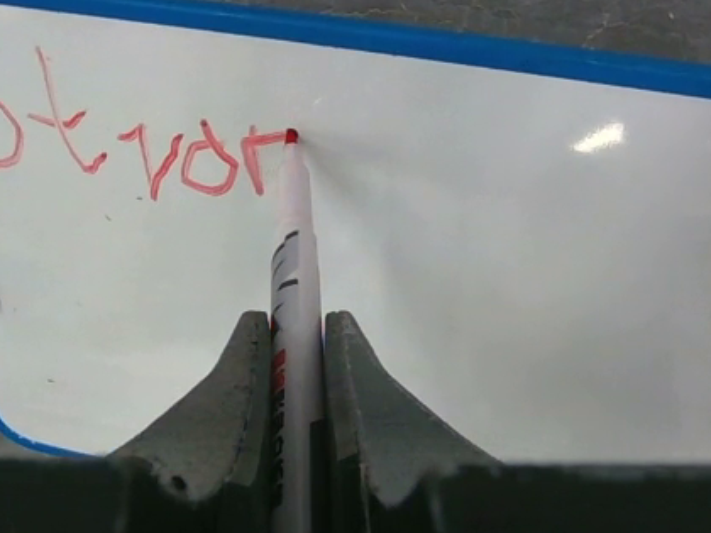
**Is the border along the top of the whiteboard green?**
No, the border along the top is blue.

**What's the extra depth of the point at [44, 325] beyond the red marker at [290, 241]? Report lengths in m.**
0.101

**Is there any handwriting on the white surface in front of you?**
Yes, there are handwritten letters on the white surface.

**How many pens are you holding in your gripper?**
Just one.

